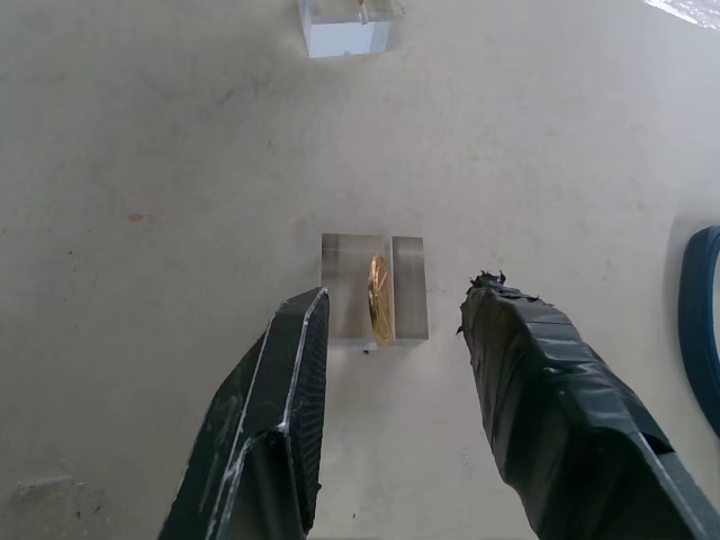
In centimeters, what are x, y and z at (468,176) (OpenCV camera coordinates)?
(4.0, -3.2, 15.5)

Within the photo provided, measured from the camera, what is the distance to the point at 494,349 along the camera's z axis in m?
0.081

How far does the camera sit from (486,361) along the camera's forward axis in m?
0.084

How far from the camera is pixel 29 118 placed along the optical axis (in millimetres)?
136

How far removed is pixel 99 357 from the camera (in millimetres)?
112

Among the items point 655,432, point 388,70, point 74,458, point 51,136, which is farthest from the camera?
point 388,70

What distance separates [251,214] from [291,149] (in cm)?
2.8

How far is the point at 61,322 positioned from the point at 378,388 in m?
0.085

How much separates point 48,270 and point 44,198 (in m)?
0.023

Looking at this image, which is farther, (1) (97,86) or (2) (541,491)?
(1) (97,86)

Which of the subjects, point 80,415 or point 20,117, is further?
point 20,117

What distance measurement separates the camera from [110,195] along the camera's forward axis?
13.0cm

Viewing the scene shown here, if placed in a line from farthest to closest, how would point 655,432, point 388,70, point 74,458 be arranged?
point 388,70
point 74,458
point 655,432

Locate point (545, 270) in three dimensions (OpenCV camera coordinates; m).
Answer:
(0.063, 0.001, 0.146)

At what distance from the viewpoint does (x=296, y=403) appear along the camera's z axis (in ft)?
0.211

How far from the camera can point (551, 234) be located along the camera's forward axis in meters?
0.152

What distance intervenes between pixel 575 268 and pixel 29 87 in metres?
0.187

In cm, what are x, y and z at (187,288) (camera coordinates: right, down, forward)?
(-4.6, 0.6, 12.3)

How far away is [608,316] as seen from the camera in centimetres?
14.4

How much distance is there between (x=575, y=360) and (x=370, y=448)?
64 millimetres

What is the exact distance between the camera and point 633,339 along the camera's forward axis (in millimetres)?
143
